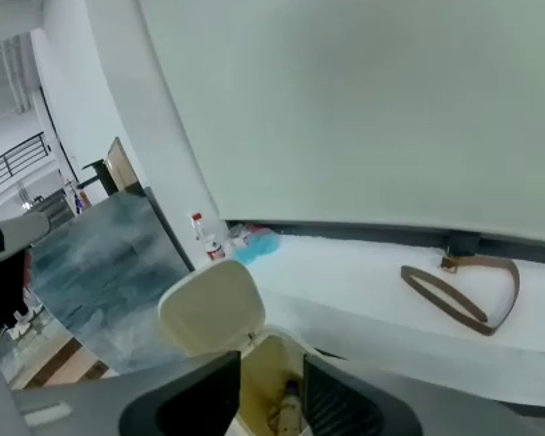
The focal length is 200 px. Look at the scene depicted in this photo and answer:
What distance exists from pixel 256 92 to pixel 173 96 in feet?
1.284

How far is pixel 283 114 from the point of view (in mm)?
519

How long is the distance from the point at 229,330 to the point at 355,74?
23.83 inches

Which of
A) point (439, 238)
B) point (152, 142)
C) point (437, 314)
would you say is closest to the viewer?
point (437, 314)

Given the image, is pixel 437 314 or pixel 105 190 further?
pixel 105 190

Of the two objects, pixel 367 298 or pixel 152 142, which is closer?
pixel 367 298

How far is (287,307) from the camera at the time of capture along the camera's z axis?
21.63 inches

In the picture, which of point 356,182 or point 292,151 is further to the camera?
point 292,151

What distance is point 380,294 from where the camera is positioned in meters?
0.430

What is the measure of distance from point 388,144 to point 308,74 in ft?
0.801

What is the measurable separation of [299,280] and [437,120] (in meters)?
0.525

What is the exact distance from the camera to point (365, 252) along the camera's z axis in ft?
1.936

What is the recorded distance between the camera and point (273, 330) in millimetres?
427

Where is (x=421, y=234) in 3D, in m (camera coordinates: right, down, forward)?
(0.447, 0.034, 0.521)

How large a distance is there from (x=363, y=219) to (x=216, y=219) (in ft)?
2.084

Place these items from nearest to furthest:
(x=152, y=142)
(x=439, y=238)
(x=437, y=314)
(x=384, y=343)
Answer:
(x=437, y=314) → (x=384, y=343) → (x=439, y=238) → (x=152, y=142)

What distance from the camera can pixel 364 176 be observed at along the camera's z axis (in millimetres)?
479

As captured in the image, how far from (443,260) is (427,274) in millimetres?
72

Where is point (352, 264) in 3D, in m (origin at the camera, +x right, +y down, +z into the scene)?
(0.239, 0.134, 0.560)

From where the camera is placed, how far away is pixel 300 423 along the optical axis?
38.3cm

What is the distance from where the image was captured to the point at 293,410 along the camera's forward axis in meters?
0.424

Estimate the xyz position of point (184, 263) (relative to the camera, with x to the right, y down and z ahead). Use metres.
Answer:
(-0.376, 0.185, 0.794)

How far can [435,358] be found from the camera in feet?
0.999
